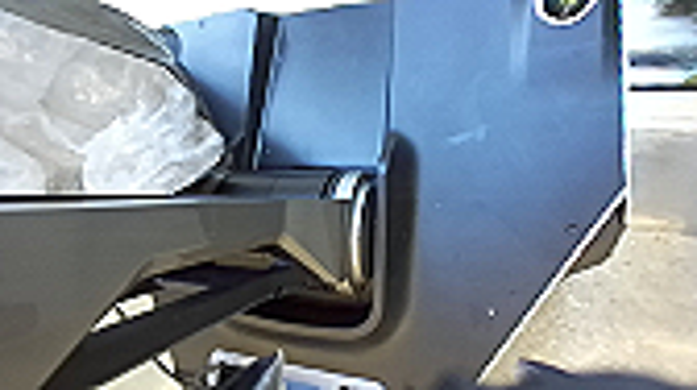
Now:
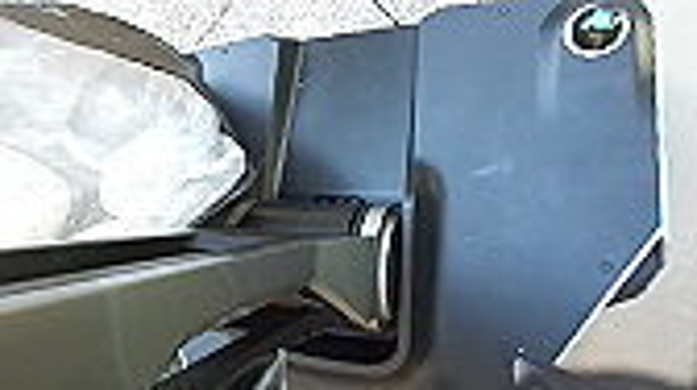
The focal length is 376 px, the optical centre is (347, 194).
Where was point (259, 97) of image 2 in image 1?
[237, 72]
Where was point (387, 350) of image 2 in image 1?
[361, 313]
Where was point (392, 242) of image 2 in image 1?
[364, 207]
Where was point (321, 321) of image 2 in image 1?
[291, 280]
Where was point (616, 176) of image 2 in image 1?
[582, 141]
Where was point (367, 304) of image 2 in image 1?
[338, 265]
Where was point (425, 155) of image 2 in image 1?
[399, 125]
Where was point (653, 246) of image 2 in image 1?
[615, 209]
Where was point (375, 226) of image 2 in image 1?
[348, 190]
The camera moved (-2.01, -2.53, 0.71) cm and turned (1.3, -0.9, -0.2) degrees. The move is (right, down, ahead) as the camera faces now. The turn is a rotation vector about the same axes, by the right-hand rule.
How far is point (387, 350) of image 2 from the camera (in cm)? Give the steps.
Match in image 1: (361, 313)
Lens distortion: small
Corrected for the turn = (361, 313) rotated by (-1.3, 0.9, 0.2) degrees = (367, 323)
Parallax in y = 323 - 350 = -27 px
Pixels from centre = 323 - 194 = 129 px
Depth = (focal length * move down - pixels from centre * move ahead) / parallax = (376 * (-2.53) - 129 * 0.71) / (-27) = (-951.28 - 91.59) / (-27) = -1042.87 / (-27) = 38.6 cm
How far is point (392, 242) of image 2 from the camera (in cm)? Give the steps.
Match in image 1: (364, 207)
Lens distortion: small
Corrected for the turn = (364, 207) rotated by (-1.3, 0.9, 0.2) degrees = (370, 216)
Parallax in y = 216 - 242 = -26 px
Pixels from centre = 216 - 194 = 22 px
Depth = (focal length * move down - pixels from centre * move ahead) / parallax = (376 * (-2.53) - 22 * 0.71) / (-26) = (-951.28 - 15.62) / (-26) = -966.9 / (-26) = 37.2 cm
